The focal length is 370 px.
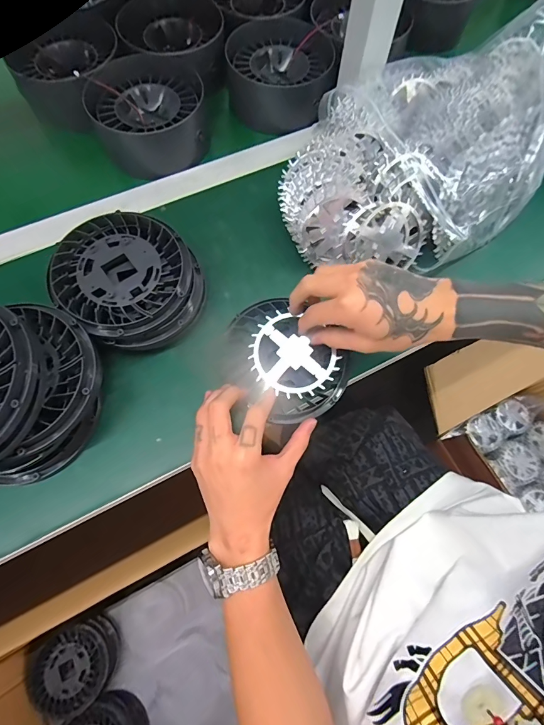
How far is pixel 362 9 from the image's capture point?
15.36 inches

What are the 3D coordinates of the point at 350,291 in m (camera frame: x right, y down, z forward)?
(0.062, -0.056, 0.291)

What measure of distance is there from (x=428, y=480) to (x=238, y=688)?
0.975 ft

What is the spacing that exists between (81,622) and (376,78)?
39.21 inches

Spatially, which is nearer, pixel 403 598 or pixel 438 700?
pixel 438 700

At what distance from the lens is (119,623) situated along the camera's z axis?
28.57 inches

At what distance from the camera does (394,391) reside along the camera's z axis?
0.95 meters

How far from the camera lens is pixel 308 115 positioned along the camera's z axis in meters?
0.51

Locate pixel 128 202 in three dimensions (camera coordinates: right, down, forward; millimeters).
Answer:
(-178, -199, 454)

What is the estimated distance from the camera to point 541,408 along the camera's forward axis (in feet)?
3.03

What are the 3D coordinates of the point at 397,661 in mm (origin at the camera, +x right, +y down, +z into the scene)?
(116, 277, 339)

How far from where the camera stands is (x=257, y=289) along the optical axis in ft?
1.32

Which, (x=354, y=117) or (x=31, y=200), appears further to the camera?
(x=31, y=200)

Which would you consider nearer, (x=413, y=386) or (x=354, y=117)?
(x=354, y=117)

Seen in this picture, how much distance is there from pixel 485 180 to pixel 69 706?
101.8 cm

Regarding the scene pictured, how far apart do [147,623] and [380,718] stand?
0.61m

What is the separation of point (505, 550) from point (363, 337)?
250 millimetres

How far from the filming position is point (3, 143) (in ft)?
3.38

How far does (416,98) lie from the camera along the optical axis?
44.5cm

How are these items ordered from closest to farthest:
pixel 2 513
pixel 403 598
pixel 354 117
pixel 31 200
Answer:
pixel 2 513
pixel 403 598
pixel 354 117
pixel 31 200

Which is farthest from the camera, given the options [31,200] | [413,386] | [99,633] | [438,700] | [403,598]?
[31,200]

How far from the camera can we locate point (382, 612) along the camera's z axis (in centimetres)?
37.1

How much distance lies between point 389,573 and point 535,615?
0.13 metres
